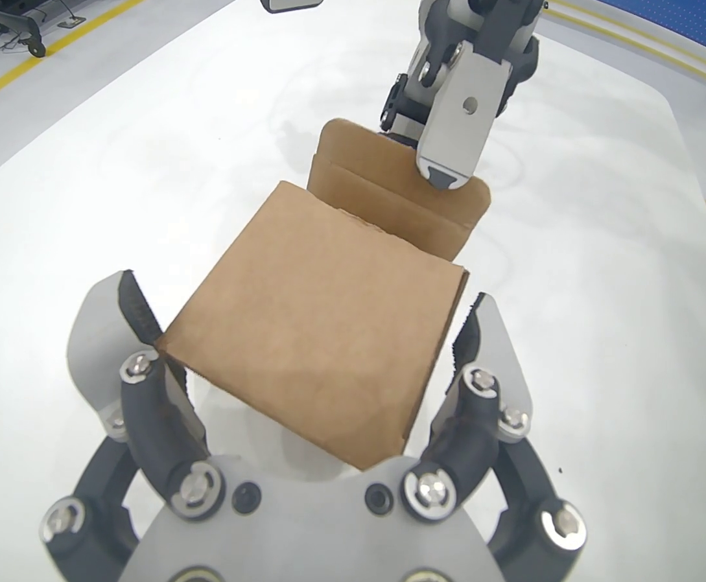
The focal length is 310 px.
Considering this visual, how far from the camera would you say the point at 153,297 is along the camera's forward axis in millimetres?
173

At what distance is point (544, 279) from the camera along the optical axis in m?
0.240

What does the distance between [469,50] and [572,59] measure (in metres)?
0.488

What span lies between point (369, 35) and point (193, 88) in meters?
0.228

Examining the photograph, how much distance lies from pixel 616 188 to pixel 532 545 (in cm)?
36.3

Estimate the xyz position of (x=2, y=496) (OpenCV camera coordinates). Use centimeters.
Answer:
(-16.0, 9.6, 11.4)

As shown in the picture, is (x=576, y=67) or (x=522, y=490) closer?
(x=522, y=490)

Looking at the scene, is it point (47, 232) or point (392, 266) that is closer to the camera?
point (392, 266)

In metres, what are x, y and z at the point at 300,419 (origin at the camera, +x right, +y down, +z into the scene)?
(-0.015, 0.037, 0.090)

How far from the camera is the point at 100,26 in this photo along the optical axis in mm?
1334

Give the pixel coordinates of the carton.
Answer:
(335,296)

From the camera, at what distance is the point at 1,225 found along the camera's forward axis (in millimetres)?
170

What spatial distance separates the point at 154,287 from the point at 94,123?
6.85 inches

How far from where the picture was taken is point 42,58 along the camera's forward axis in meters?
1.166

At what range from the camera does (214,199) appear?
0.213 metres

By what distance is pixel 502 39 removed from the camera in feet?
0.357

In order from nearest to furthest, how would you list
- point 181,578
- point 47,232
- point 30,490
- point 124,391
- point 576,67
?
point 181,578, point 124,391, point 30,490, point 47,232, point 576,67

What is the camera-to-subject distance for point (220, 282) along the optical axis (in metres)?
0.102
